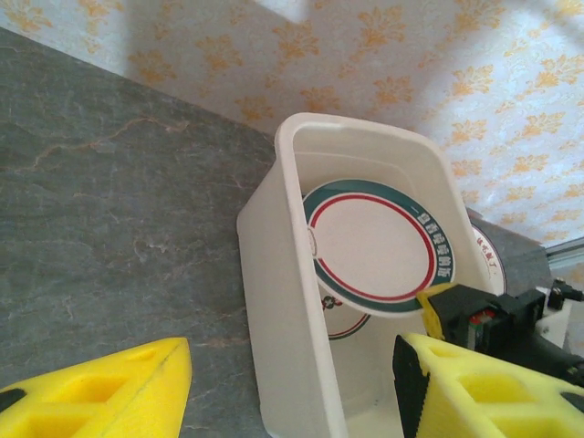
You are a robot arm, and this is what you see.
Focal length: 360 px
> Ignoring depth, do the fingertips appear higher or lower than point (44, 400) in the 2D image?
In the 2D image, the fingertips appear higher than point (44, 400).
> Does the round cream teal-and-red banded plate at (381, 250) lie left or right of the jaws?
Confirmed: right.
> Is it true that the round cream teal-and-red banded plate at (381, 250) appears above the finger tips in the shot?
Yes.
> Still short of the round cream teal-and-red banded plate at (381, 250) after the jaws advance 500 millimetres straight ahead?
No
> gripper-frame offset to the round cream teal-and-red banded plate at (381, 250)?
The gripper should go 94 millimetres right, 121 millimetres down and 258 millimetres forward.
